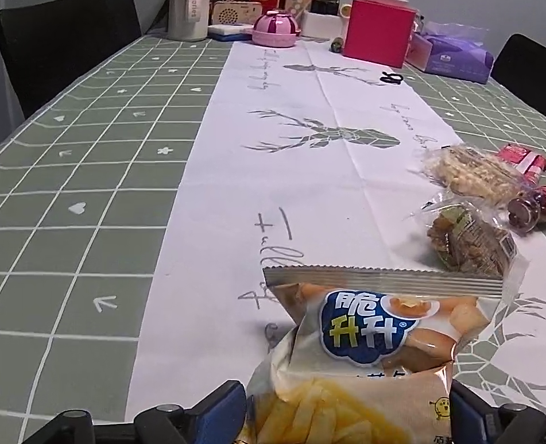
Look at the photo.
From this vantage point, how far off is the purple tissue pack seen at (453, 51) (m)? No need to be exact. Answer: approximately 0.74 metres
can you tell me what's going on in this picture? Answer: a snack bag with a blue label sits at the near end of a long table with a green gridded covering and a white strip down the middle, with clear-wrapped snacks off to the right and colorful containers at the far end.
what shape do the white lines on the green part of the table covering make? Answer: a grid of rectangles
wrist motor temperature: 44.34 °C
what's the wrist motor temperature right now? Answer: the wrist motor is at 44.34 °c.
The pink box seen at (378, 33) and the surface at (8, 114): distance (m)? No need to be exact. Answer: approximately 1.08 metres
